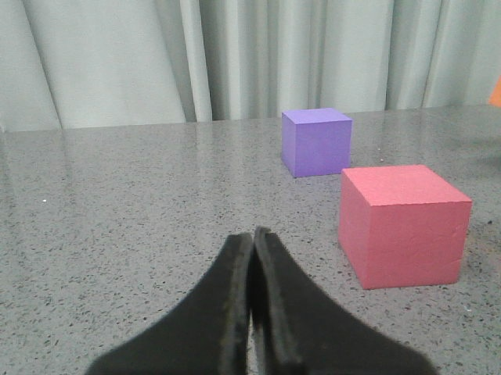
> Suppose the frame gets spun around a half turn. Would the pink-red cube seen at (404,218) then be to the left or right of the purple cube seen at (315,134)?
Left.
> Would a camera move just long enough to touch the purple cube seen at (315,134) be too short to touch the pink-red cube seen at (404,218)?
No.
> If I add a logo on one half, which half makes it overlap the pink-red cube seen at (404,218), left or right?
Right.
> A time-of-flight sensor at the camera times light round trips. Which gives the longer round trip: the pink-red cube seen at (404,218) or the purple cube seen at (315,134)?
The purple cube.
